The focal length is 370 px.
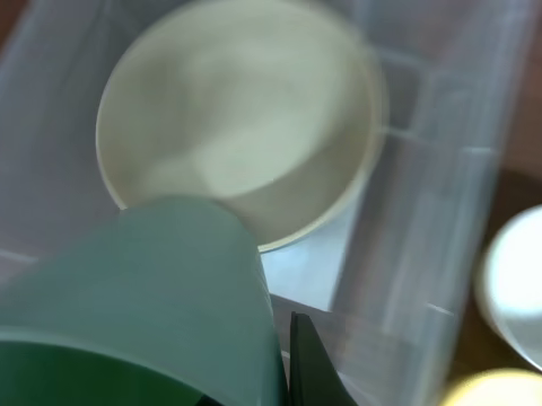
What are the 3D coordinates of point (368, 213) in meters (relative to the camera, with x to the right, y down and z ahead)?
(0.084, 0.009, 0.314)

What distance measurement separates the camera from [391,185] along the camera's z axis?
319 mm

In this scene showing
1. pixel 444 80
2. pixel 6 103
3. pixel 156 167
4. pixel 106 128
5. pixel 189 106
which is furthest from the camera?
pixel 6 103

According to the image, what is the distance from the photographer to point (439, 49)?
348 mm

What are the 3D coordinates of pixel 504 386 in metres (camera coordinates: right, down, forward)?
(0.155, 0.122, 0.242)

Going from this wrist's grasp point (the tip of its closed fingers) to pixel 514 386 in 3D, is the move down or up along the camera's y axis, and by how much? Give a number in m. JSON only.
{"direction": "down", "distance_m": 0.087}

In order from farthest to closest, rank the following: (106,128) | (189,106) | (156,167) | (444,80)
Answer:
1. (444,80)
2. (189,106)
3. (156,167)
4. (106,128)

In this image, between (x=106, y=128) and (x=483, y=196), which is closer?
(x=106, y=128)

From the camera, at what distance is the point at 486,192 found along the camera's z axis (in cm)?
31.3

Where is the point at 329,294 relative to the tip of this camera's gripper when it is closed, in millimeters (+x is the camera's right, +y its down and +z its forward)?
(48, 40, 204)

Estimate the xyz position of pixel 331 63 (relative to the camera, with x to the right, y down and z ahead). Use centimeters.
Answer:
(4.7, -10.9, 28.4)

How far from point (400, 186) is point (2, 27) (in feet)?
1.46

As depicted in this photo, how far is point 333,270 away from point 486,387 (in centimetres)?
12.8

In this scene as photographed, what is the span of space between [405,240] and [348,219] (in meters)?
0.05

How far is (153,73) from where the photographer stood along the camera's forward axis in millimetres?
294

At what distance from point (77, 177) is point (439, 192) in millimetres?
329

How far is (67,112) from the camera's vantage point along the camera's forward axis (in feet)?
1.18

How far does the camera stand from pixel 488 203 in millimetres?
310

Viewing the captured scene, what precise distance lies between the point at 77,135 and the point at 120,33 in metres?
0.12

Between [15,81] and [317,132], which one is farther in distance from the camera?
[15,81]

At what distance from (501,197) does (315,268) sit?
6.71 inches

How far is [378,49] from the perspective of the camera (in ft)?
1.15

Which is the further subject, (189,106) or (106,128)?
(189,106)

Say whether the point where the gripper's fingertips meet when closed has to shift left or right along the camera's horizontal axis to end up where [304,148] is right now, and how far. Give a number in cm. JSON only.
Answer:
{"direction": "right", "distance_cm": 2.7}

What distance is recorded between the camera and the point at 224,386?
0.198ft

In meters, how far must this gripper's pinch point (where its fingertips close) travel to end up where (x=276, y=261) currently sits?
0.21

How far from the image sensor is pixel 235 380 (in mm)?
62
